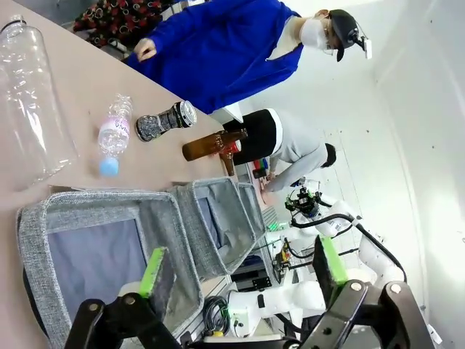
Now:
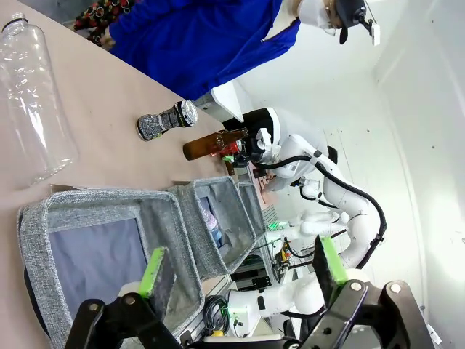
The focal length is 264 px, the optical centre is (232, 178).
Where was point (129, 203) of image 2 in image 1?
[128, 204]
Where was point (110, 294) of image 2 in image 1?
[110, 294]
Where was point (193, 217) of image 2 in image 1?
[192, 218]
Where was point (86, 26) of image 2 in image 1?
[85, 28]
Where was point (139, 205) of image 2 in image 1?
[138, 206]
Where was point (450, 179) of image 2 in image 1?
[450, 179]
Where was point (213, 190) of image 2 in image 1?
[213, 190]
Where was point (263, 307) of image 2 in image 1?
[262, 306]
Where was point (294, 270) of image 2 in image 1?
[294, 270]
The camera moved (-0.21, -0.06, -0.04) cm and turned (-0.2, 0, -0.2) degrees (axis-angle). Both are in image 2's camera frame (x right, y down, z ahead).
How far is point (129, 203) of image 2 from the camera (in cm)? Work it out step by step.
Match in image 1: (128, 204)
Lens distortion: too large to triangulate
Depth ≈ 44.1 cm
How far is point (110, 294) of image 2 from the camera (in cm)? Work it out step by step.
Match in image 1: (110, 294)
Lens distortion: too large to triangulate
Depth ≈ 34.6 cm
